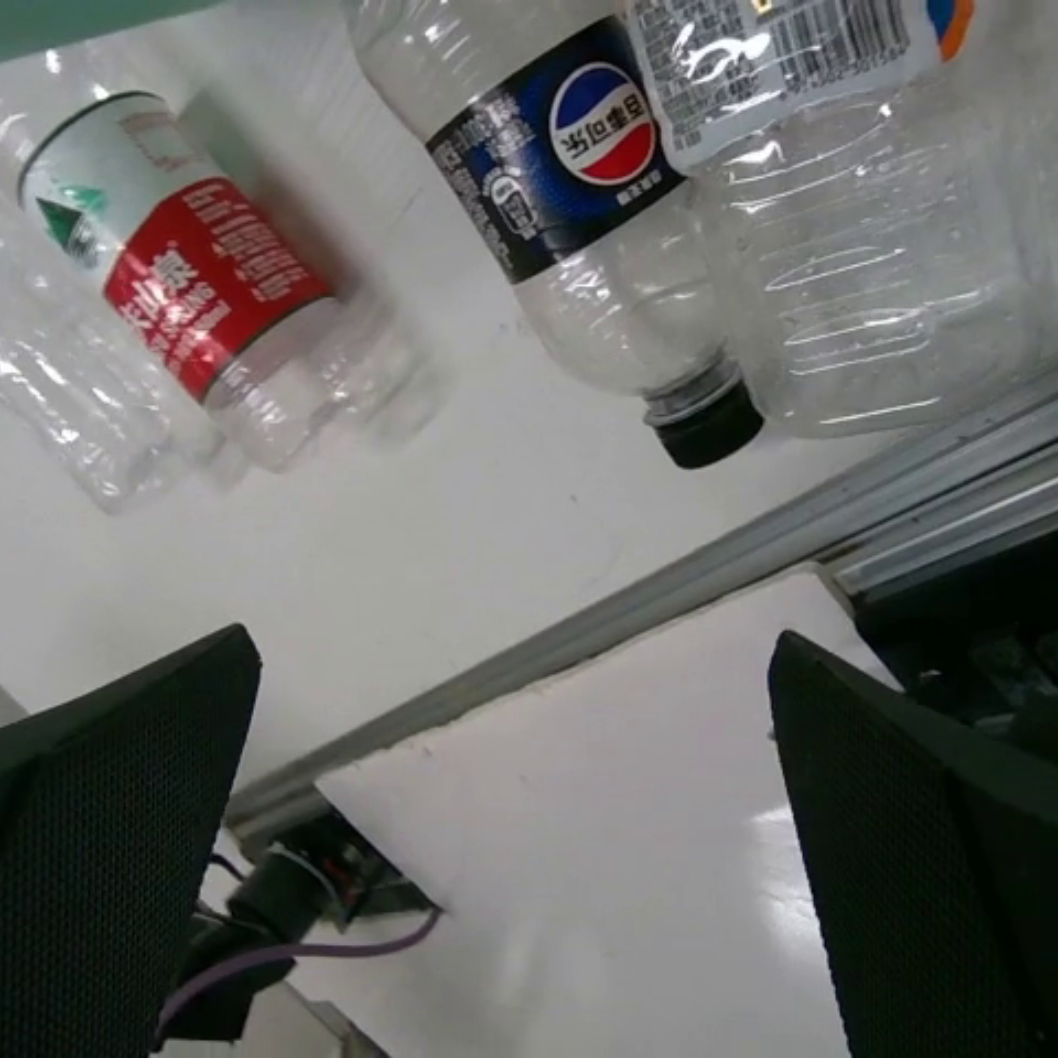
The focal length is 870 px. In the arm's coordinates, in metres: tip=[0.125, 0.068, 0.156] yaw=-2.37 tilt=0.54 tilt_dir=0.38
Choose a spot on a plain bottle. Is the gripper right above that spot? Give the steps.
Plain bottle: pixel (622, 314)
Spot straight below the gripper: (735, 363)
Gap right in the image ~ -0.025 m
Gap up in the image ~ 0.016 m
Image right, in the arm's axes = (cos(yaw), sin(yaw)) = (cos(-2.37), sin(-2.37)) = (-0.717, -0.697)
Image up, in the arm's axes = (-sin(yaw), cos(yaw)) = (0.697, -0.717)
Move = gap right * image right + gap up * image up = -0.025 * (-0.717, -0.697) + 0.016 * (0.697, -0.717) = (0.029, 0.006) m
New position = tip + move = (0.125, 0.068) + (0.029, 0.006) = (0.154, 0.074) m
Distance to move = sqrt(0.029**2 + 0.006**2) = 0.030 m
Lined up (within 0.02 m)? 0.030 >= 0.02, so no
